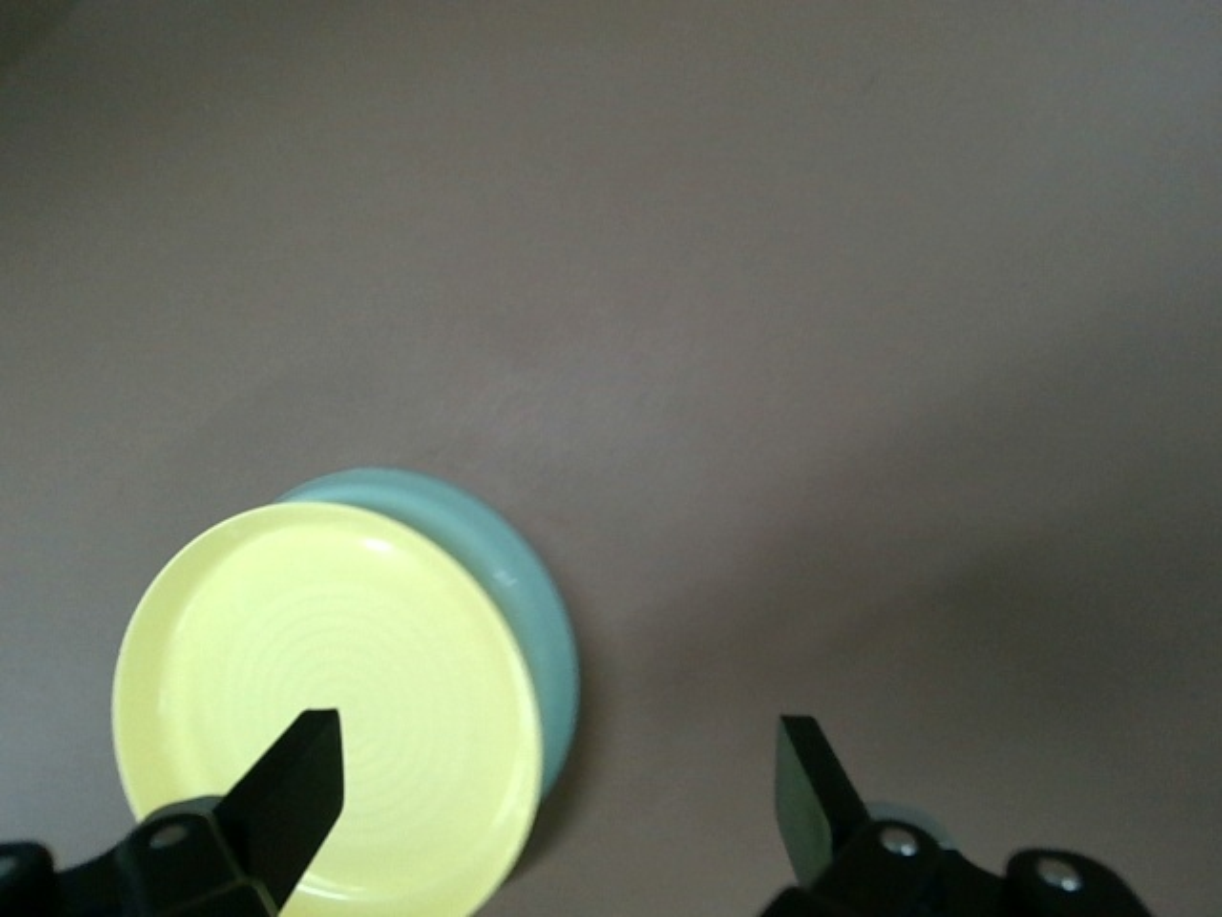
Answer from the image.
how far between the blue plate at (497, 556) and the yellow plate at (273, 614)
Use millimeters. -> 98 millimetres
